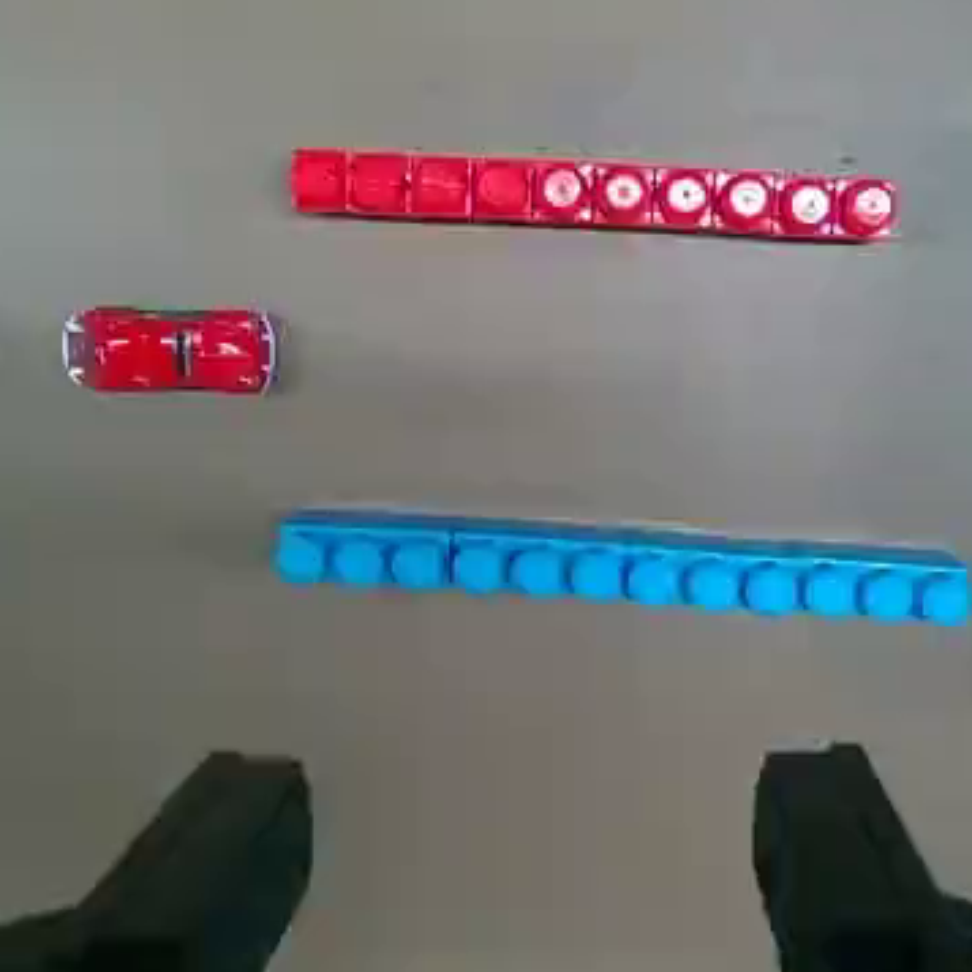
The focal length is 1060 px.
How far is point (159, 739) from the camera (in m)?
0.63
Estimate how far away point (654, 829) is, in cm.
63.8
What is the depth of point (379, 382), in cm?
59.5
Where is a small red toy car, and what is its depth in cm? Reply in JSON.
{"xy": [170, 352], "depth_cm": 56.1}
